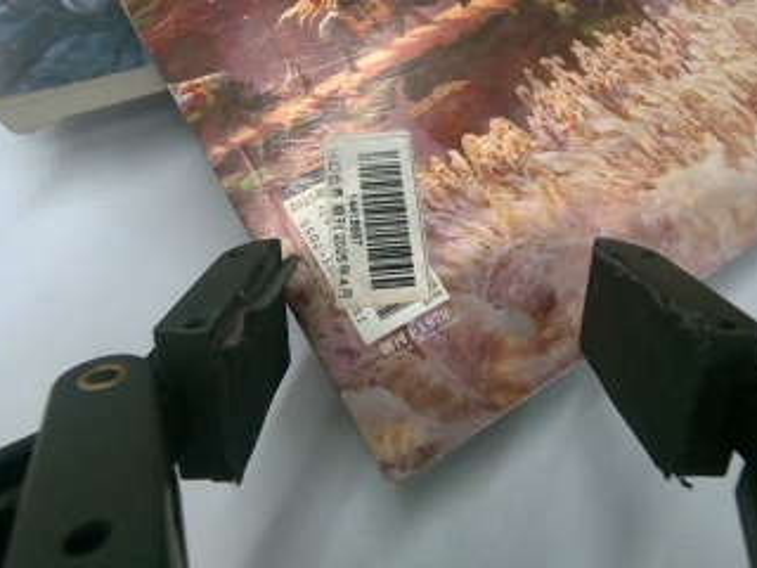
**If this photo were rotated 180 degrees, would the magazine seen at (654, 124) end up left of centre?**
yes

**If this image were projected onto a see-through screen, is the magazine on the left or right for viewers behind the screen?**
left

